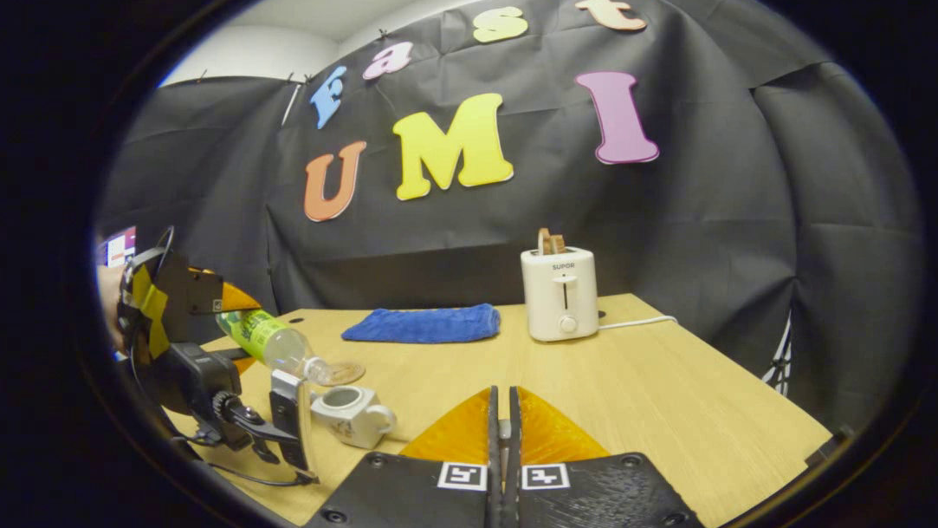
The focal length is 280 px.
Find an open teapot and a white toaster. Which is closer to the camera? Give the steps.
Open teapot: at (352, 412), depth ≈ 18.2 cm
White toaster: at (559, 292), depth ≈ 44.2 cm
Comparison: 18.2 < 44.2
Answer: open teapot
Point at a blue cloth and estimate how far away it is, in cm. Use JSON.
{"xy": [424, 324], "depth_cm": 56.9}
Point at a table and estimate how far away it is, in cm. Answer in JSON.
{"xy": [688, 417], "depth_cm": 19.5}
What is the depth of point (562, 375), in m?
0.34
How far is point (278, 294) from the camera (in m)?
0.88
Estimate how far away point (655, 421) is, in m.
0.21
